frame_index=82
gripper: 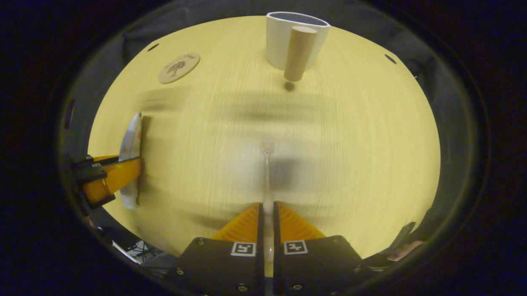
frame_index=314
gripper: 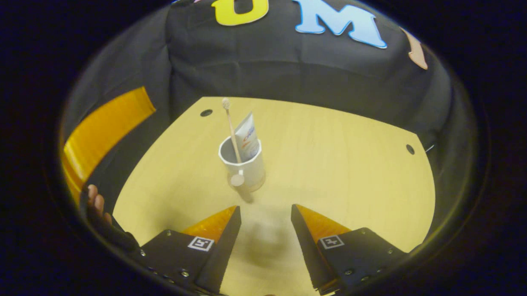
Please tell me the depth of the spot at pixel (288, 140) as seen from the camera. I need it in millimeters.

374

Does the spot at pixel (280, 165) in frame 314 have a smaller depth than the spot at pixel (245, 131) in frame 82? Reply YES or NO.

NO.

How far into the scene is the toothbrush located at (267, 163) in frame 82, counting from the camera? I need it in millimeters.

145

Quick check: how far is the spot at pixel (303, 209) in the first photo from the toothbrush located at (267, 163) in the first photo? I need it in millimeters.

72

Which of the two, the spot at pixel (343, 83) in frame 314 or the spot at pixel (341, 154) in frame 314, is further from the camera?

spot at pixel (343, 83) in frame 314

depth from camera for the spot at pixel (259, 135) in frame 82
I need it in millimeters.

151

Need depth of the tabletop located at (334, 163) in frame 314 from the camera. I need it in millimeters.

308

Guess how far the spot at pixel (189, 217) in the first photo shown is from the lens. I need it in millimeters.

134

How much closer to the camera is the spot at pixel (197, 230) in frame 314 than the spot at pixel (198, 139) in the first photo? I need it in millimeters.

67

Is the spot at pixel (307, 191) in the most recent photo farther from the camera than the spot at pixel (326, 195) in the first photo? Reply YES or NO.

YES.

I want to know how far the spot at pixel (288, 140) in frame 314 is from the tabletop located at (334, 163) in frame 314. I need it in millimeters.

144

